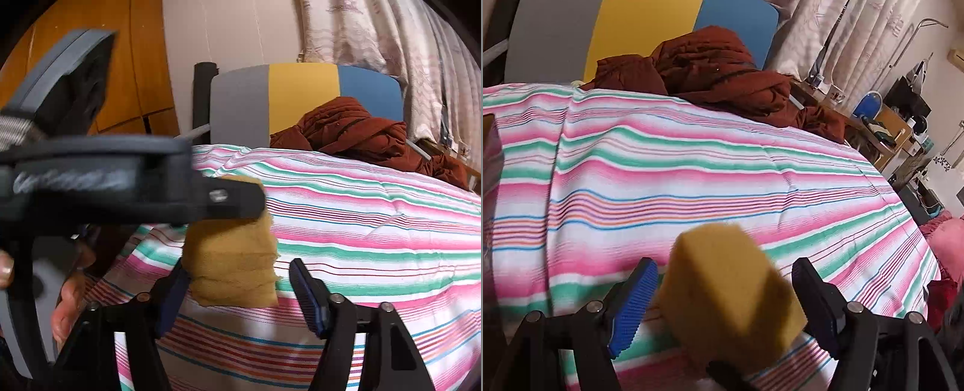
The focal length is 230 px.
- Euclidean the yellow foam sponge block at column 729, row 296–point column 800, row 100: 105.9 centimeters
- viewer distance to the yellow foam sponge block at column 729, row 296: 9.9 centimeters
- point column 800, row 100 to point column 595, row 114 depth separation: 70.1 centimeters
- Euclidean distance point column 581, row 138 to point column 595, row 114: 6.1 centimeters
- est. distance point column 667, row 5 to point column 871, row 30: 123.4 centimeters
